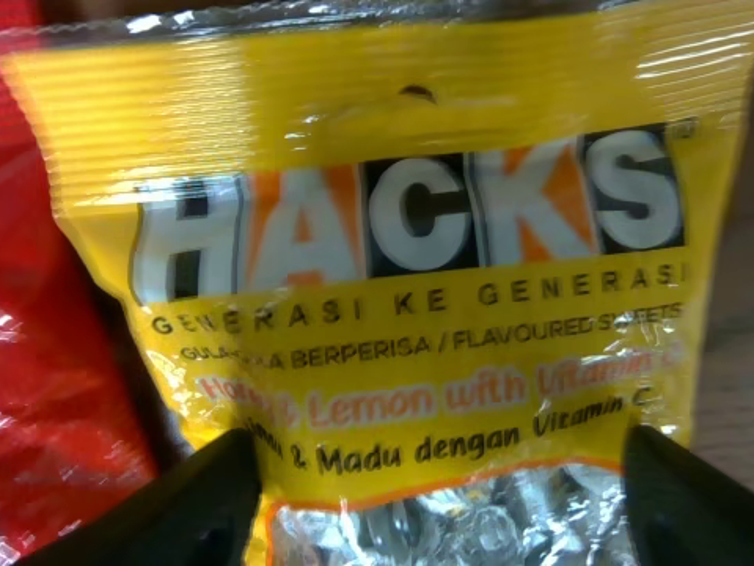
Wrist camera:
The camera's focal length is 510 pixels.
<question>How far is the yellow packet displaced vertically from the end effector's aim, in the end effector frame? Reply in plain English.</question>
<answer>Approximately 50 millimetres up.</answer>
<question>What's the left-right separation from the fingertips to the yellow packet? Reply in plain English.</question>
<answer>6 millimetres to the left, approximately.</answer>
<question>how far ahead of the gripper tips is the yellow packet along its axis
Reply in plain English.</question>
<answer>Approx. 8 millimetres.</answer>
